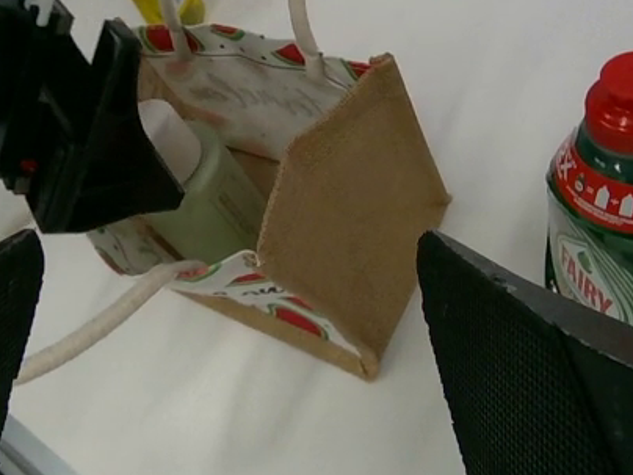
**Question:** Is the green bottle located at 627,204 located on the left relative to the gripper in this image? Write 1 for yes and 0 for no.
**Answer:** 0

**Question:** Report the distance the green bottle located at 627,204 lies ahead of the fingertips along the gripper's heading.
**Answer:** Roughly 43 millimetres.

